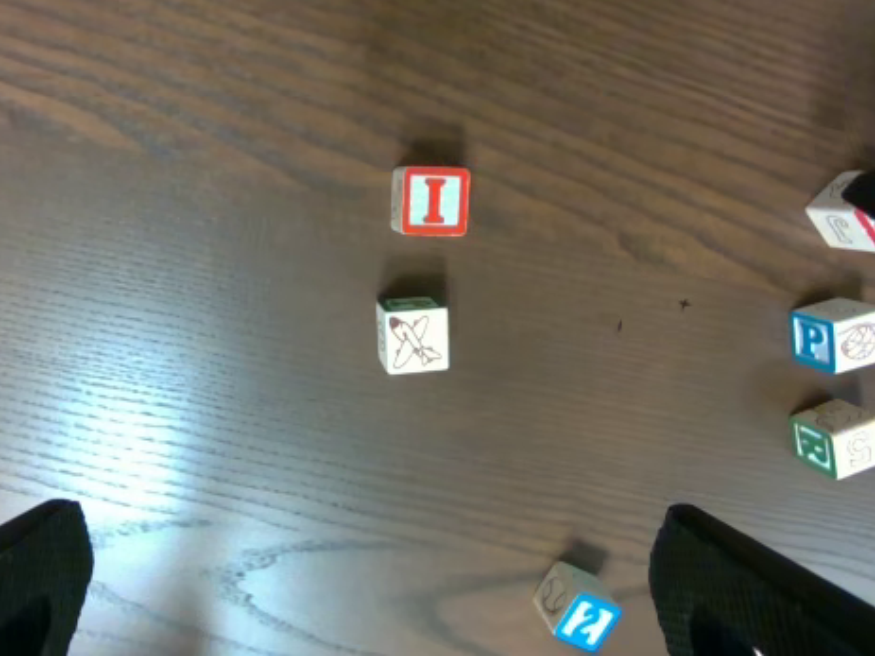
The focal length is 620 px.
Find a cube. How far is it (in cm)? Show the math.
Location: (838, 430)
Endpoints: (825, 403), (852, 473)
Size in pixels = sqrt((852 - 825)^2 + (473 - 403)^2) = 75 px
Actual size: about 4.0 cm
Depth = focal length * actual size / size in pixels = 620 * 4.0 / 75 = 33.1 cm
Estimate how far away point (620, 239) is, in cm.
32.0
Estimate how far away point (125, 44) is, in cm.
27.1
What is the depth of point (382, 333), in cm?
29.2
